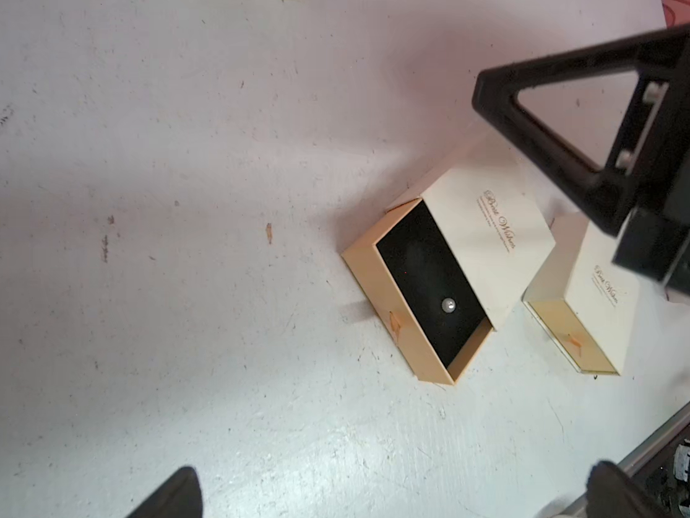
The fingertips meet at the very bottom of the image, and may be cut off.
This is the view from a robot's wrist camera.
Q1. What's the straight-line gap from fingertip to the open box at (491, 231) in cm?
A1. 18.7 centimeters

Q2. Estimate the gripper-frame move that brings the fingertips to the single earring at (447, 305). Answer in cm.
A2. 3.4 centimeters right, 4.6 centimeters down, 14.2 centimeters forward

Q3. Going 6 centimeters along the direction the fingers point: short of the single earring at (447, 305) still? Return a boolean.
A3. true

